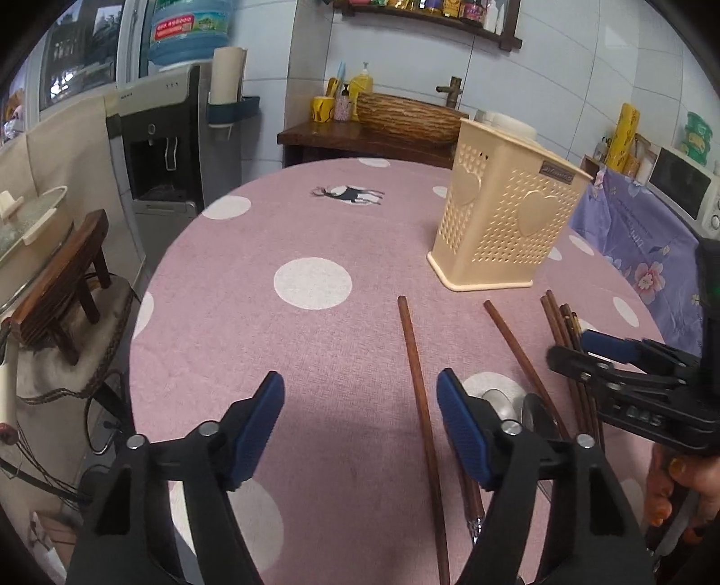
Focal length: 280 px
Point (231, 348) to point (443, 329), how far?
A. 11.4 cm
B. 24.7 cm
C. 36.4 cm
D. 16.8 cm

D.

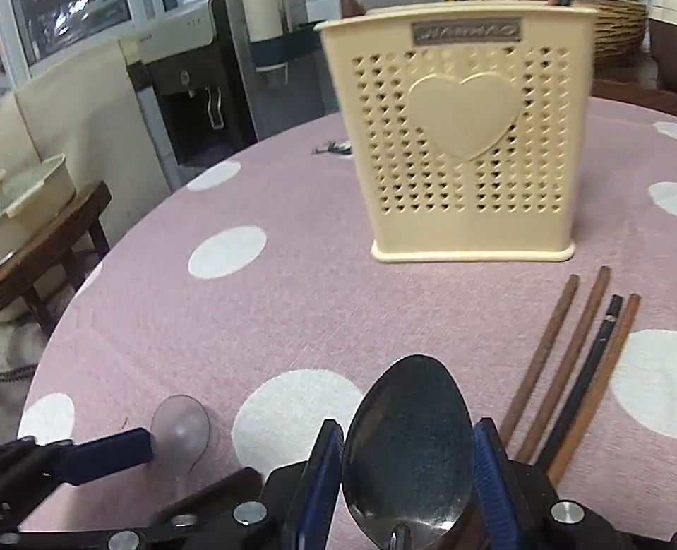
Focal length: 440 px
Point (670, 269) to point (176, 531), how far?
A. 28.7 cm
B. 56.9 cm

A.

